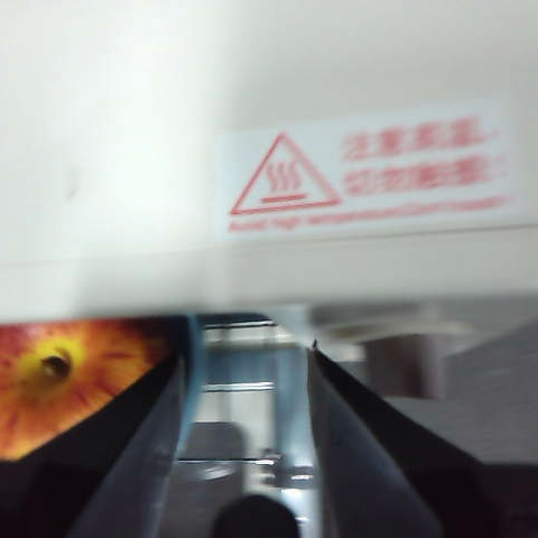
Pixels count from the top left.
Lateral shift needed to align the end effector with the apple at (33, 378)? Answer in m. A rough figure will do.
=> 0.07 m to the left
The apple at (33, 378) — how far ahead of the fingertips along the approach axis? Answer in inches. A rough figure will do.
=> 1 in
